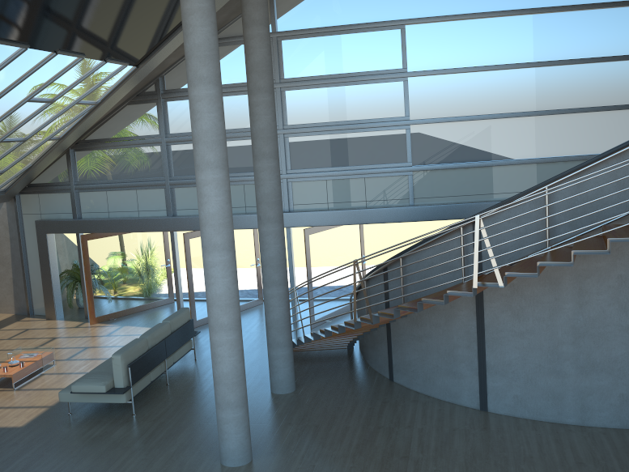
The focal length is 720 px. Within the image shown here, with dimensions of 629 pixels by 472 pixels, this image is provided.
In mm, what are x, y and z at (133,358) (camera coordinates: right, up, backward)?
(-2602, -1753, -10258)

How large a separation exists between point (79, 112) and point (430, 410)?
28.3ft

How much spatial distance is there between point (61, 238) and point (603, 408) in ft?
45.4

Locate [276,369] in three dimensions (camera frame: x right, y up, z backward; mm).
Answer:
(-562, -1965, -10585)

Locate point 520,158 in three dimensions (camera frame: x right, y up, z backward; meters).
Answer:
(3.90, 1.47, -13.66)

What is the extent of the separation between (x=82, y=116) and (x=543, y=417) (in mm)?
9996

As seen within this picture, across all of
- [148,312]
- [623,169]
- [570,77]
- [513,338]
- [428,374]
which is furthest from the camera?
[148,312]

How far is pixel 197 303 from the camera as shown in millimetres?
14742

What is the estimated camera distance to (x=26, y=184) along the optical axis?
15889 mm

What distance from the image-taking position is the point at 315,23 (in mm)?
13680

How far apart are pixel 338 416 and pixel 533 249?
11.0 feet

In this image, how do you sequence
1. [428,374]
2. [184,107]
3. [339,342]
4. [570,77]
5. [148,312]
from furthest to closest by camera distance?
[148,312] → [184,107] → [570,77] → [339,342] → [428,374]

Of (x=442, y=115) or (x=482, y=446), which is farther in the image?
(x=442, y=115)

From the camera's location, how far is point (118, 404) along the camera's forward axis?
1062 cm

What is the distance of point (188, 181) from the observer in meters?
14.7

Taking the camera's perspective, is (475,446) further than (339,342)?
No

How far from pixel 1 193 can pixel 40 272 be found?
6.46 feet

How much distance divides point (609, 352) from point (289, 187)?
23.8ft

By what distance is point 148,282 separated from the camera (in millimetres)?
16585

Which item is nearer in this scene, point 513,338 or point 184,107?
point 513,338

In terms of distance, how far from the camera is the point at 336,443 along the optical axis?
8850mm

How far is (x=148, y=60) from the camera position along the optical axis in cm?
1295

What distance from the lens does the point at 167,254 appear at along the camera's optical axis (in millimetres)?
16953
